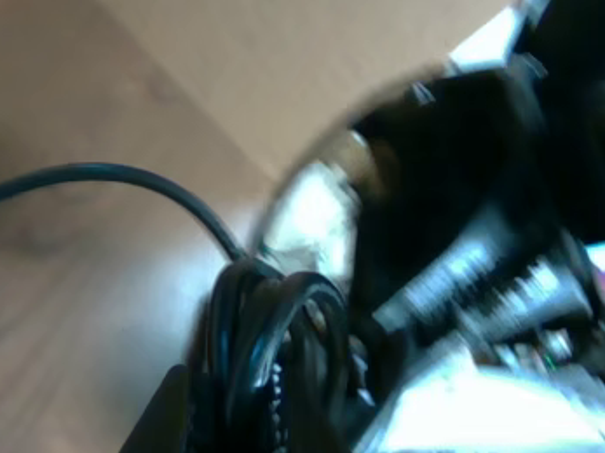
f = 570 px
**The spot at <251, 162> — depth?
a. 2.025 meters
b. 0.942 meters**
b.

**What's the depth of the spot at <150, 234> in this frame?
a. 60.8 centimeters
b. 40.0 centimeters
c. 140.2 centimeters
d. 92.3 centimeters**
a.

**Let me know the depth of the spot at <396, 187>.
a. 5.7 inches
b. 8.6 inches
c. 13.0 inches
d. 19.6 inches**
b.

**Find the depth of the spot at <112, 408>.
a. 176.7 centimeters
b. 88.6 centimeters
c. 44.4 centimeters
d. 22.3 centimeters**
c.

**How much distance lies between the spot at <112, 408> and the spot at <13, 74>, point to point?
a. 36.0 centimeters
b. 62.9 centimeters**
a.

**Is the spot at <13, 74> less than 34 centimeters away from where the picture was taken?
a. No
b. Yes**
a.

